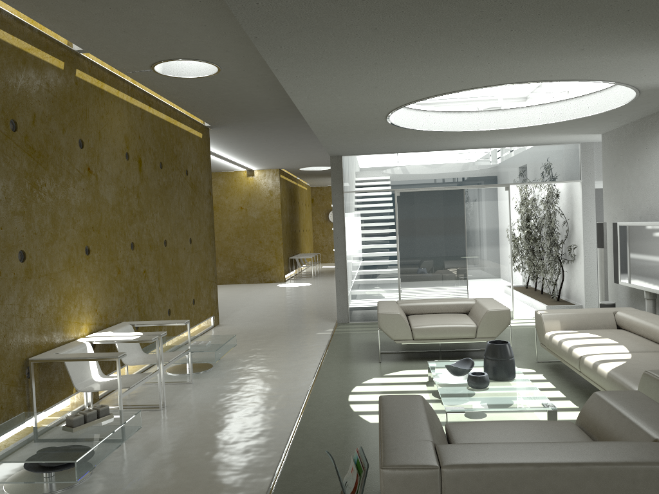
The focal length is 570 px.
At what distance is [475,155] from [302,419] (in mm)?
5754

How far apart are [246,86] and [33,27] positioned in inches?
104

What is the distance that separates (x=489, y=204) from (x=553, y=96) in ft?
8.40

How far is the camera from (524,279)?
12788mm

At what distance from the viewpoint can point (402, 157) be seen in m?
9.08

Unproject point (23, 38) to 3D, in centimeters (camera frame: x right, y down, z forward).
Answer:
(-242, -165, 452)

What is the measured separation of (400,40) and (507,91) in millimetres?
3177

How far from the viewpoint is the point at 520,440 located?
2.95 metres

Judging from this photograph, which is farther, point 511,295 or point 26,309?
point 511,295

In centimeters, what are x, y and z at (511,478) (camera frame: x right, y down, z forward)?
(74, 94, 231)

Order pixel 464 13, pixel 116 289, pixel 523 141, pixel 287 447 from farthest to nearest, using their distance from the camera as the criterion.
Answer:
1. pixel 523 141
2. pixel 116 289
3. pixel 287 447
4. pixel 464 13

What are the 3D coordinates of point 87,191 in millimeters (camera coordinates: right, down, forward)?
(-2300, -530, 5431)

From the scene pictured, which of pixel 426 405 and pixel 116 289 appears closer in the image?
pixel 426 405

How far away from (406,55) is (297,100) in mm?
1459

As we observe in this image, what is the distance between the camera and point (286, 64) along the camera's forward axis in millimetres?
3927

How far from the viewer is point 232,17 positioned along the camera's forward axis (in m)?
4.61

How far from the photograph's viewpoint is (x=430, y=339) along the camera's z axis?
6.42 metres

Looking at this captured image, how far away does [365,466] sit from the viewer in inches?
122

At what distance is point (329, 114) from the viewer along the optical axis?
5730 millimetres

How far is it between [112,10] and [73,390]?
10.5 ft

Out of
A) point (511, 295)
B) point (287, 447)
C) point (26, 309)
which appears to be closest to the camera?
point (287, 447)

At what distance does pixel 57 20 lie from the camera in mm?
4517

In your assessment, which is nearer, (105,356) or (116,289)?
(105,356)
